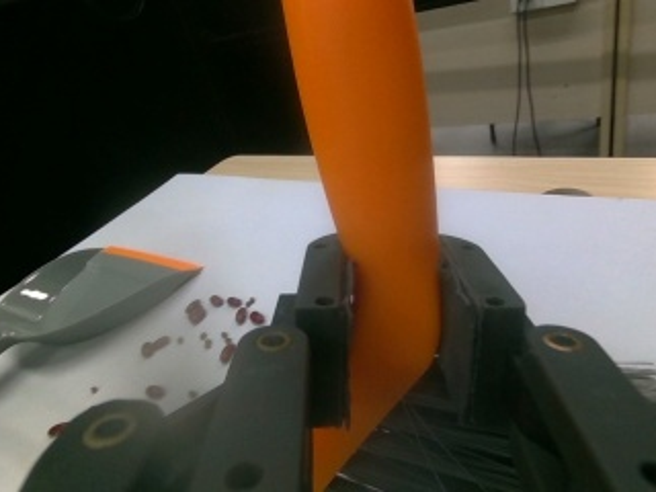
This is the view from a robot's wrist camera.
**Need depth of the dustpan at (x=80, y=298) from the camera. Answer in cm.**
47.0 cm.

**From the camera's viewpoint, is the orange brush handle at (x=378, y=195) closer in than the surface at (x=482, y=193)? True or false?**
true

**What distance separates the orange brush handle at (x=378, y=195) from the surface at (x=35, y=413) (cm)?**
Approximately 37.9 cm.

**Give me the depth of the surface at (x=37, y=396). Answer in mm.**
The surface at (x=37, y=396) sits about 363 mm away.

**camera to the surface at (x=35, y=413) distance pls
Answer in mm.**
Roughly 349 mm from the viewpoint.

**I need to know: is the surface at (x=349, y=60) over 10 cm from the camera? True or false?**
false

